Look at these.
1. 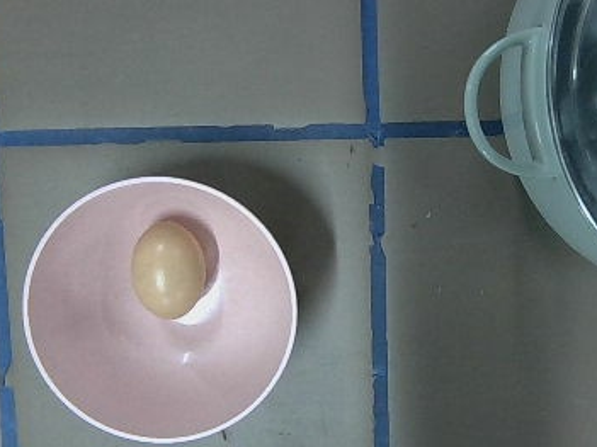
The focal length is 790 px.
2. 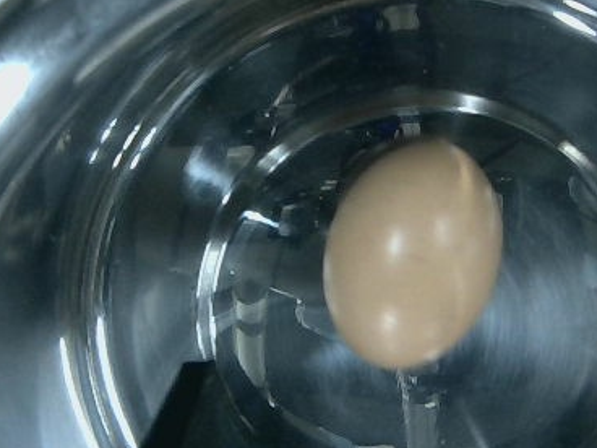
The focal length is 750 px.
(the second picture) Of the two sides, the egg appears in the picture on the right.
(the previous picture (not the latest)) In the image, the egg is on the left.
